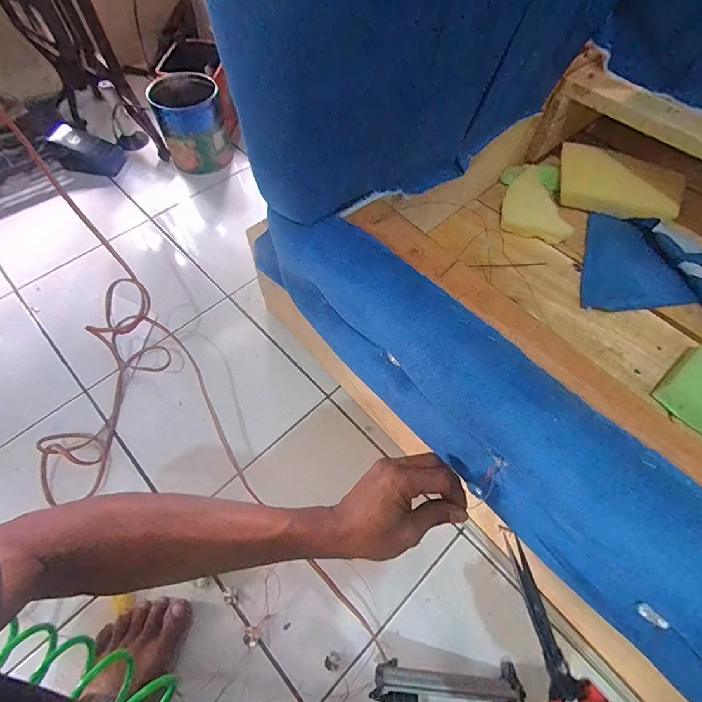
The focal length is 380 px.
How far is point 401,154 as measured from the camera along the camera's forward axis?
1.285ft

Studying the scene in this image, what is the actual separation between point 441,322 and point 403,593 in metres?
0.406

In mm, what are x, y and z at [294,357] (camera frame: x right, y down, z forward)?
(-106, 11, 726)

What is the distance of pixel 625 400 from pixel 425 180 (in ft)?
1.029

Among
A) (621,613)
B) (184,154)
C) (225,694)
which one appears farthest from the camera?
(184,154)

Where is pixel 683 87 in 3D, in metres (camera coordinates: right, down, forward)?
(0.413, -0.327, 0.477)

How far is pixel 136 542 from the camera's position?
298mm

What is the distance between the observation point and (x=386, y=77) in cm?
32.9

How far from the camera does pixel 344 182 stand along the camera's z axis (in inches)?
14.98

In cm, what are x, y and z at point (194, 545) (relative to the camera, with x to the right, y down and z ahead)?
(-12.8, 16.0, 31.5)

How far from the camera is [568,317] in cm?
51.8

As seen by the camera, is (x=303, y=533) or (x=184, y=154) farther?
(x=184, y=154)

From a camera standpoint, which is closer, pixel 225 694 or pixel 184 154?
pixel 225 694

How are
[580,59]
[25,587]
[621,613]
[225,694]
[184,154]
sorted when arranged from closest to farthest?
[25,587] < [621,613] < [225,694] < [580,59] < [184,154]

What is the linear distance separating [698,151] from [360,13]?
46.0cm

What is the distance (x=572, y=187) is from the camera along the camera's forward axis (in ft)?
1.964

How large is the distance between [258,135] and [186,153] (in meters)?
0.673

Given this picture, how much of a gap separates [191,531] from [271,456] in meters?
0.309

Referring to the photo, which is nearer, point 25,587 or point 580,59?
point 25,587

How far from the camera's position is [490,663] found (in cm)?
49.6

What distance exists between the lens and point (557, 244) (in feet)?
1.892

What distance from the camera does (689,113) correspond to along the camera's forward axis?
0.489 meters

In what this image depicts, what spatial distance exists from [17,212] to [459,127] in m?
0.944
